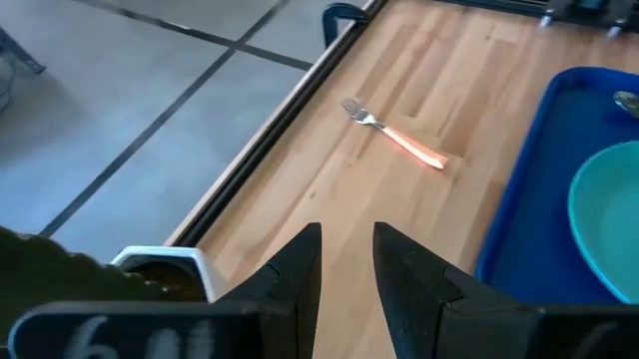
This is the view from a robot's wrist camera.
(1) Need depth of the fork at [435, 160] from the camera.
a. 47.5 cm b. 481.0 cm c. 102.7 cm d. 222.3 cm
Solution: a. 47.5 cm
(2) distance left right from fingers to the fork?
a. left by 15.6 cm b. right by 15.6 cm
Solution: b. right by 15.6 cm
